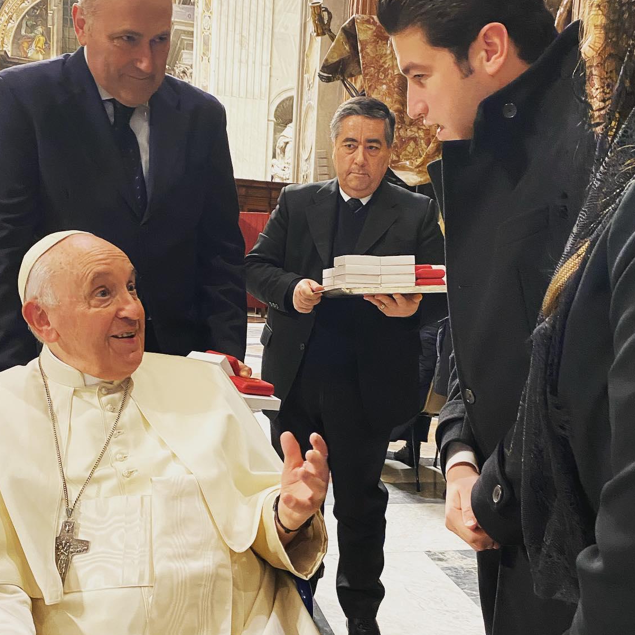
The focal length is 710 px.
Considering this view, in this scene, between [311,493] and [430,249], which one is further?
[430,249]

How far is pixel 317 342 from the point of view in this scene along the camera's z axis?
104 inches

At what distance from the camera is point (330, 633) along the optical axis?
269 centimetres

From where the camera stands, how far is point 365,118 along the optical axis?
260cm

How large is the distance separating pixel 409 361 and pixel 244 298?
27.1 inches

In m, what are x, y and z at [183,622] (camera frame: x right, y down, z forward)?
(-0.29, 0.66, 1.55)

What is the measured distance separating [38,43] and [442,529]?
3748cm

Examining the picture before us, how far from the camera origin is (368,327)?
2591 mm

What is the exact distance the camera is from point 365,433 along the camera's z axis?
2.65m

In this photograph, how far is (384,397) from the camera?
2569 millimetres

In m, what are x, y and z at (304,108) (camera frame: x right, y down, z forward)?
(-0.15, -2.53, 8.48)

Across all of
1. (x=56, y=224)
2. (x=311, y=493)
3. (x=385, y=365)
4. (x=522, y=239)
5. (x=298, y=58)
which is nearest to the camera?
(x=522, y=239)

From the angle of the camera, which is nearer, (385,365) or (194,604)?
(194,604)

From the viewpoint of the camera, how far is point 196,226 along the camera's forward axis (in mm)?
2188

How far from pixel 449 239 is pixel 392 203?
1.40 m

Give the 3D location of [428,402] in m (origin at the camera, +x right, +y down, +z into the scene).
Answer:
(0.67, 0.51, 4.30)

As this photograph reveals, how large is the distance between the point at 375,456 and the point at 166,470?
3.73 feet

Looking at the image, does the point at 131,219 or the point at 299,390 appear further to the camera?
the point at 299,390

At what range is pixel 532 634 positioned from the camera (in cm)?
121

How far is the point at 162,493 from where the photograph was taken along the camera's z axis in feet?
5.41

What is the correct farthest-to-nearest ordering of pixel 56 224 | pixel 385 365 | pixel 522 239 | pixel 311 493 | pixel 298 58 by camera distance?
pixel 298 58 > pixel 385 365 > pixel 56 224 > pixel 311 493 > pixel 522 239

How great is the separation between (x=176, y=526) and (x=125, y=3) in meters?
1.29

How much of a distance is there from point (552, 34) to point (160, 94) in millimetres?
1201
